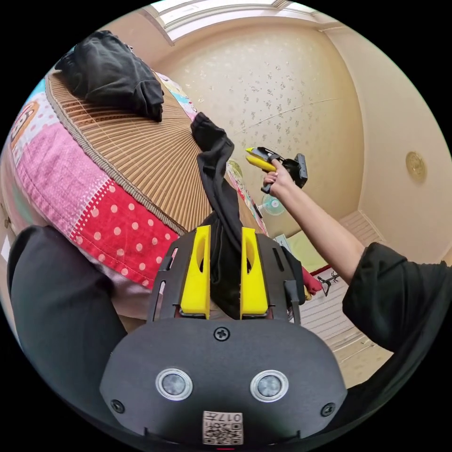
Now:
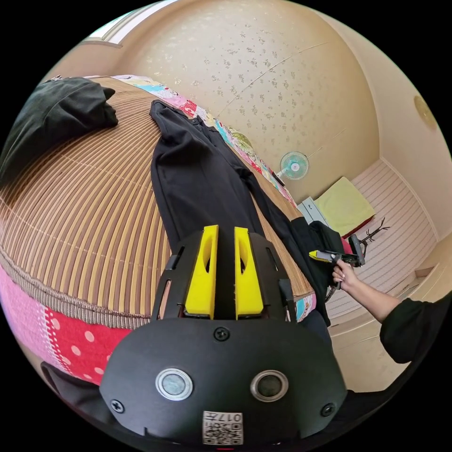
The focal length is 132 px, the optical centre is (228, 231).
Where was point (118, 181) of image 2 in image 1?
[162, 156]
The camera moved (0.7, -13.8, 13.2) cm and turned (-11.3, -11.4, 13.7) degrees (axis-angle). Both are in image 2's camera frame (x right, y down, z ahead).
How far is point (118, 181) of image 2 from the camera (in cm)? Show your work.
In image 1: (162, 156)
Lens distortion: too large to triangulate
Estimated depth ≈ 15.6 cm
